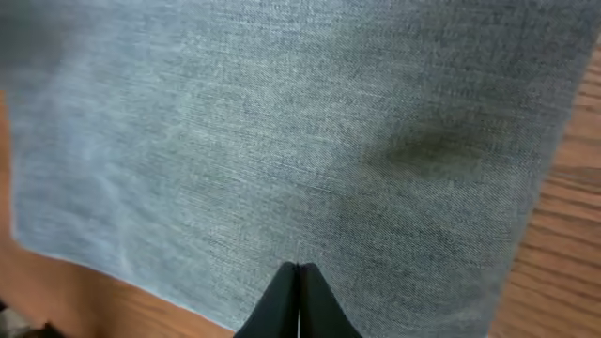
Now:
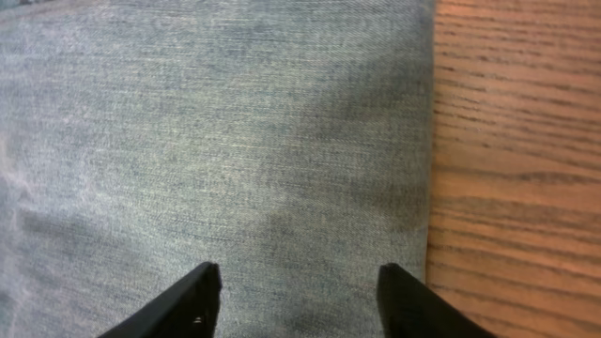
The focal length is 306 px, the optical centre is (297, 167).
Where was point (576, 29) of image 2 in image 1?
out of view
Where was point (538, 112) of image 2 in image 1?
out of view
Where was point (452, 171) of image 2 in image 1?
[576, 142]
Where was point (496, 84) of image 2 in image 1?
out of view
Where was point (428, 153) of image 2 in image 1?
[555, 123]
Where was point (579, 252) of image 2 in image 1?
out of view
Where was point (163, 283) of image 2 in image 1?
[270, 225]
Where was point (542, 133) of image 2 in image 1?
out of view
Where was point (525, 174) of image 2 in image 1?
out of view
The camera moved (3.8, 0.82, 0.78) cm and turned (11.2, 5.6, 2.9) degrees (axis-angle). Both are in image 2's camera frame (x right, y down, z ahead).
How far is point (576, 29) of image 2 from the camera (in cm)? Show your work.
Match in image 1: out of view, so can't triangulate
Depth: about 11.0 cm
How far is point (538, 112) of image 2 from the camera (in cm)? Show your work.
Match in image 1: out of view, so can't triangulate
Depth: about 11.7 cm
